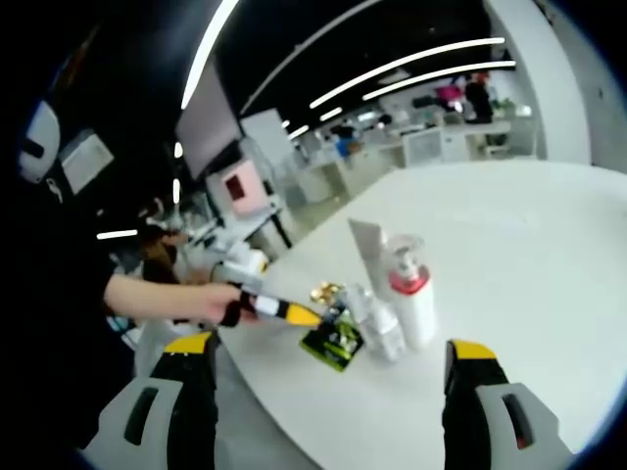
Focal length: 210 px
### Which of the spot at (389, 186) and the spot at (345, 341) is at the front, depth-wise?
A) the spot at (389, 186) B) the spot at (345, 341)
B) the spot at (345, 341)

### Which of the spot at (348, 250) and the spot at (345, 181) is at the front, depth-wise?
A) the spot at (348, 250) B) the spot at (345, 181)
A) the spot at (348, 250)

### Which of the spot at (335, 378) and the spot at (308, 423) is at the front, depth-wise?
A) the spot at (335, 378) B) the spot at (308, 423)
B) the spot at (308, 423)

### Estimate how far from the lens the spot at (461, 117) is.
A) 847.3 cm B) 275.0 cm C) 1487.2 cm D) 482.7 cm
B) 275.0 cm

